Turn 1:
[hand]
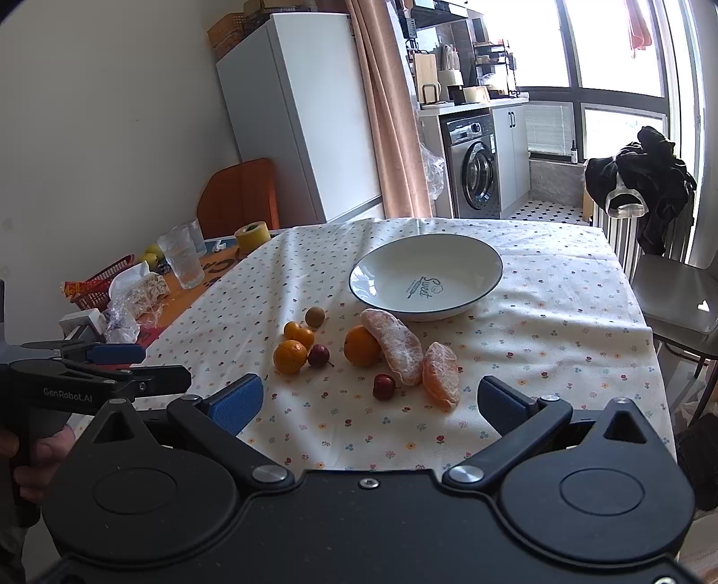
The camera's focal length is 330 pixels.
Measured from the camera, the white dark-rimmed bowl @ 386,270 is 49.8 cm away.
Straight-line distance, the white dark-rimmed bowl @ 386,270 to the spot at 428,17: 213.1 cm.
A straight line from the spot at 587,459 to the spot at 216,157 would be 165.9 cm long.
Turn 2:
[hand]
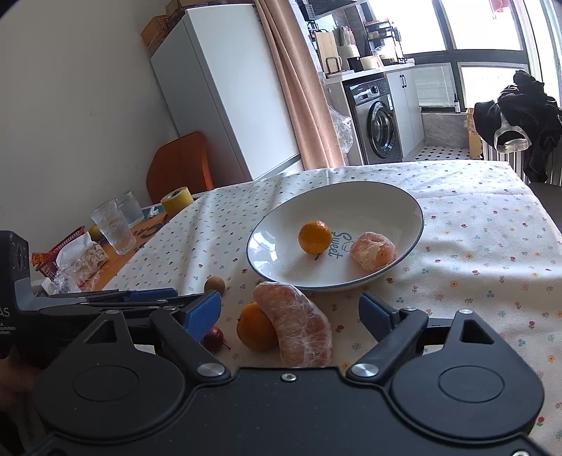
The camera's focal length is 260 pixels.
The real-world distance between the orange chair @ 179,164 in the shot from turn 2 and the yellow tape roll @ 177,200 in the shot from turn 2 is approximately 72.2 cm.
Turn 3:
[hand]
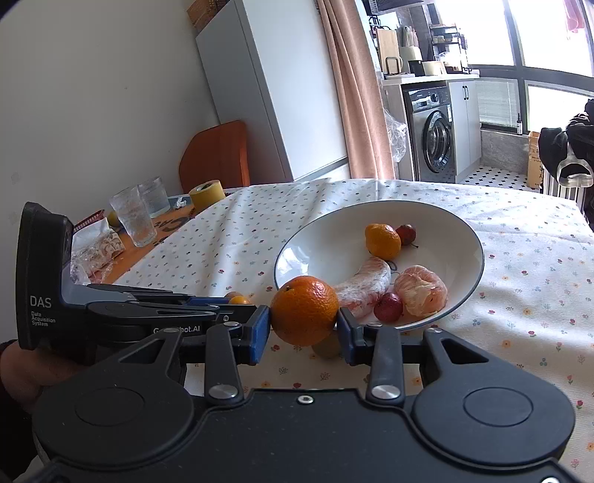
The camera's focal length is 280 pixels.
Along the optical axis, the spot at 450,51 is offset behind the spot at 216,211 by 130.8 cm.
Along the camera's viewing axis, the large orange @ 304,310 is 12.3 cm out.
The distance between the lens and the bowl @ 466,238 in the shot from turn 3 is 24.4 cm.
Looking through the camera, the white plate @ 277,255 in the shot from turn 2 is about 31.7 cm away.
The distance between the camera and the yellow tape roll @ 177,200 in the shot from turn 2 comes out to 60.5 cm.
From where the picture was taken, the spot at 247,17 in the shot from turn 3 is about 75.5 cm away.
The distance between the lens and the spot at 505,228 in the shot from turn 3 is 28.5 cm.
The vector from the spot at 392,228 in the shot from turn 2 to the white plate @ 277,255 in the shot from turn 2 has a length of 14.2 cm.
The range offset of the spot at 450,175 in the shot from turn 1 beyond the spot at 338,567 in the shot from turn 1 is 168.8 cm.
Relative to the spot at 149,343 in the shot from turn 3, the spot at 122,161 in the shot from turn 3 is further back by 100.2 cm.
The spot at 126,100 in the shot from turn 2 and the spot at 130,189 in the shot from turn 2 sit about 50.2 cm from each other.
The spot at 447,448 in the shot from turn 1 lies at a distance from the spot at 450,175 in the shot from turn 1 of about 171.2 cm.
